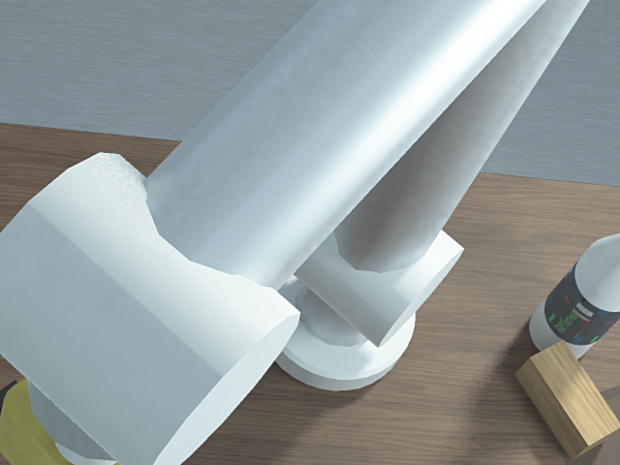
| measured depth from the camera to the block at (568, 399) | 1.193m |
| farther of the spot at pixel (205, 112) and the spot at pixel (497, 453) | the spot at pixel (205, 112) |
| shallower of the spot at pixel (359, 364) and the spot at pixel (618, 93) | the spot at pixel (359, 364) |
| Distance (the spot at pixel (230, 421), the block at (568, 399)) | 0.296m |
